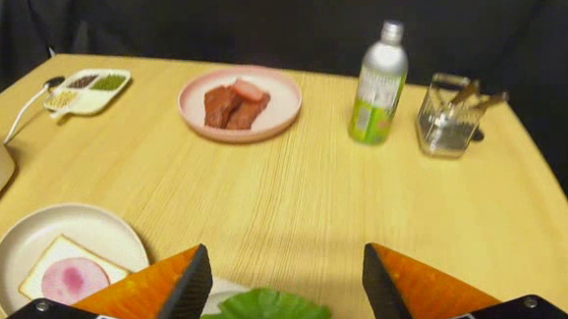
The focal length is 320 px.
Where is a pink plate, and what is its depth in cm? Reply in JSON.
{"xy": [270, 79], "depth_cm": 60.3}
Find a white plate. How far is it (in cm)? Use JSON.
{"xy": [91, 227], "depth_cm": 29.9}
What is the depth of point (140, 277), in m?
0.103
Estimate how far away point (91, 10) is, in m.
0.847
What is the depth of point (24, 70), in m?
0.834
